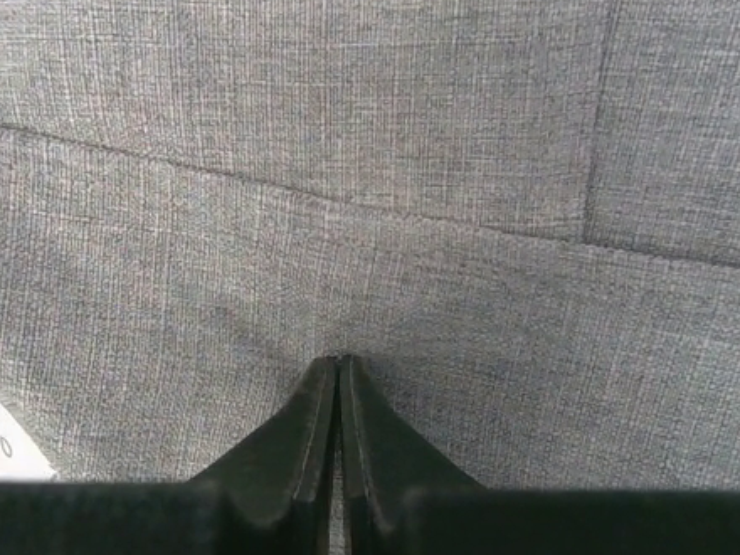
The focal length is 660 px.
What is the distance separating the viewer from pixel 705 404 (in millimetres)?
132

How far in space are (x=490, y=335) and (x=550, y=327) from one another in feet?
0.041

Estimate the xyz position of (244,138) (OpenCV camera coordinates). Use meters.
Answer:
(-0.028, -0.031, 0.147)

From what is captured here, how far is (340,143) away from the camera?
0.140m

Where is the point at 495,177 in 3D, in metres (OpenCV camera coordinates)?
(0.025, -0.020, 0.133)

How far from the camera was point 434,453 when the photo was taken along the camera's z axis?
3.60 inches

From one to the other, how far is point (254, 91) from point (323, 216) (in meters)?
0.031

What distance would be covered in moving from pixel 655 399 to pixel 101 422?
0.136m

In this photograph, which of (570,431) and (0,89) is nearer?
(570,431)

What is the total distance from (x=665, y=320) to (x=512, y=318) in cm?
2.9

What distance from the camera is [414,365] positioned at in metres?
0.146

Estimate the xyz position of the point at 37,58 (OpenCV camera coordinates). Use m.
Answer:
(-0.080, -0.053, 0.156)

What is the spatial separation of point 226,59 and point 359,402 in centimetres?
8.2

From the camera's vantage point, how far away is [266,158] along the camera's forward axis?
0.481 ft

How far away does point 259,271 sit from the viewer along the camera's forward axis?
0.153 meters

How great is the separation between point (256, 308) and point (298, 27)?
63 millimetres

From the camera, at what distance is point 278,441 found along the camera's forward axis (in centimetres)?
9.4

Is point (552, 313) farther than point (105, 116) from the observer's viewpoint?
No

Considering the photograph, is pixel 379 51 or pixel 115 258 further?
pixel 115 258

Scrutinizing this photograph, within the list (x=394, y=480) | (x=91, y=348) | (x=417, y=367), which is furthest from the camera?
(x=91, y=348)

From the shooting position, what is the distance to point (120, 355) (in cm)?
16.9

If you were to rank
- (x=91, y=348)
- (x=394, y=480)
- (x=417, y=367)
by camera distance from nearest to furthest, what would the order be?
(x=394, y=480) < (x=417, y=367) < (x=91, y=348)

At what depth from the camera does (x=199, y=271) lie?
0.518 feet
